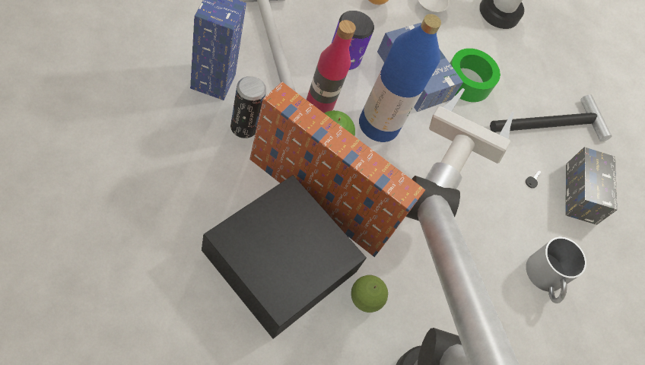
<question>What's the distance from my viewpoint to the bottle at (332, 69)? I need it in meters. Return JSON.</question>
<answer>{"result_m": 1.193}</answer>
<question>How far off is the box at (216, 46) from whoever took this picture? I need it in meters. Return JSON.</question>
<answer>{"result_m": 1.150}</answer>
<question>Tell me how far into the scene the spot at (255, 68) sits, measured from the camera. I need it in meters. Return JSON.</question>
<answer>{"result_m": 1.336}</answer>
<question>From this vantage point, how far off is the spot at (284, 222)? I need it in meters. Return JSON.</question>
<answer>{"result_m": 1.102}</answer>
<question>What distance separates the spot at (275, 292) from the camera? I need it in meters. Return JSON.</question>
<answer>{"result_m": 1.039}</answer>
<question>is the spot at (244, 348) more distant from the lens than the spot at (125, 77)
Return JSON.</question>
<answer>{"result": false}</answer>
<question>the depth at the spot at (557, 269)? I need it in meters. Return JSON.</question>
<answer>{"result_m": 1.252}</answer>
